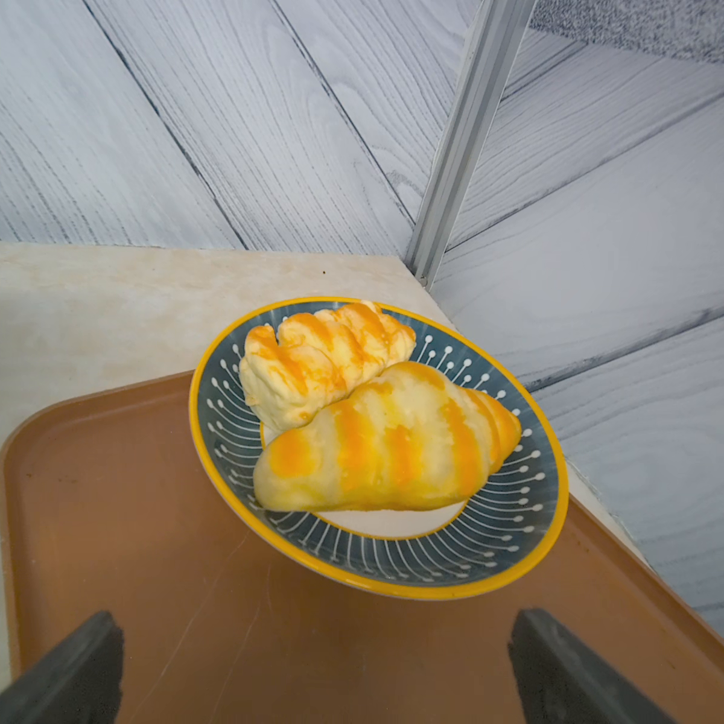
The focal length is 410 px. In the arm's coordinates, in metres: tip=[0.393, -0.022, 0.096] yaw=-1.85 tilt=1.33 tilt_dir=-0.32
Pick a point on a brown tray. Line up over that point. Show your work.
Brown tray: at (251, 639)
Where the gripper would land: (288, 714)
Gap right in the image: about -0.017 m
Gap up in the image: about 0.022 m
Image right, in the arm's axes = (cos(yaw), sin(yaw)) = (cos(-1.85), sin(-1.85)) = (-0.276, -0.961)
Image up, in the arm's axes = (-sin(yaw), cos(yaw)) = (0.961, -0.276)
Move = gap right * image right + gap up * image up = -0.017 * (-0.276, -0.961) + 0.022 * (0.961, -0.276) = (0.026, 0.010) m
Target = tip + move = (0.393, -0.022) + (0.026, 0.010) = (0.419, -0.012) m
Length of the move = sqrt(0.026^2 + 0.010^2) = 0.028 m
Lined up before moving (within 0.02 m)? 0.028 >= 0.02, so no
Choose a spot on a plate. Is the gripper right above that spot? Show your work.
Plate: at (456, 551)
Where the gripper would land: (288, 714)
Gap right in the image: about 0.070 m
Gap up in the image: about 0.056 m
Image right, in the arm's axes = (cos(yaw), sin(yaw)) = (cos(-1.85), sin(-1.85)) = (-0.276, -0.961)
Image up, in the arm's axes = (-sin(yaw), cos(yaw)) = (0.961, -0.276)
Move = gap right * image right + gap up * image up = 0.070 * (-0.276, -0.961) + 0.056 * (0.961, -0.276) = (0.034, -0.083) m
Target = tip + move = (0.393, -0.022) + (0.034, -0.083) = (0.427, -0.105) m
Length of the move = sqrt(0.034^2 + (-0.083)^2) = 0.090 m
Lined up (within 0.02 m)? 0.090 >= 0.02, so no
